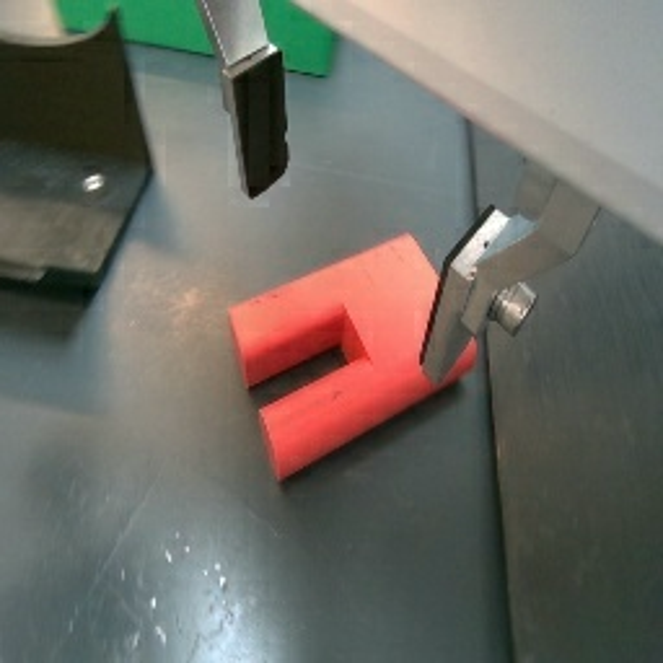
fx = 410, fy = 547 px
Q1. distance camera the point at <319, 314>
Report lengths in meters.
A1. 0.186

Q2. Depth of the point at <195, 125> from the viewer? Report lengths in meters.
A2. 0.287

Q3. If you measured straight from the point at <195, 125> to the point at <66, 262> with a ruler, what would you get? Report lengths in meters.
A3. 0.121

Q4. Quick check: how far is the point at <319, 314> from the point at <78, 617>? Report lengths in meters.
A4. 0.128

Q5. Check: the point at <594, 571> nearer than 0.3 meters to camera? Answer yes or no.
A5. yes

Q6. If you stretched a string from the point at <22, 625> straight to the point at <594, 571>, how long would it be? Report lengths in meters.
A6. 0.199

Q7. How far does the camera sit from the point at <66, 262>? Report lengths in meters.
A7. 0.212

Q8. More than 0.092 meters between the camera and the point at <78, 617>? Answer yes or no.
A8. yes

